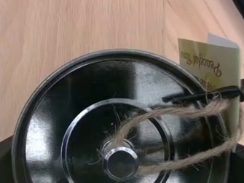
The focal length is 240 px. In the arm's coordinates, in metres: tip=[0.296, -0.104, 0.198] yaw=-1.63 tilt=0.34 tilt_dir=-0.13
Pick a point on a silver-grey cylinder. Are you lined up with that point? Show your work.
Silver-grey cylinder: at (121, 165)
Spot straight below the gripper: (112, 140)
Offset right in the picture ≈ 0.000 m
Offset up in the picture ≈ -0.004 m
Picture right, in the arm's axes = (cos(yaw), sin(yaw)) = (cos(-1.63), sin(-1.63)) = (-0.059, -0.998)
Picture up, in the arm's axes = (-sin(yaw), cos(yaw)) = (0.998, -0.059)
Move = offset right * picture right + offset up * picture up = 0.000 * (-0.059, -0.998) + (-0.004) * (0.998, -0.059) = (-0.004, 0.000) m
Goal = tip + move = (0.296, -0.104) + (-0.004, 0.000) = (0.292, -0.104) m
Distance to move = sqrt((-0.004)^2 + 0.000^2) = 0.004 m
Lined up (within 0.02 m)? 0.004 < 0.02, so yes
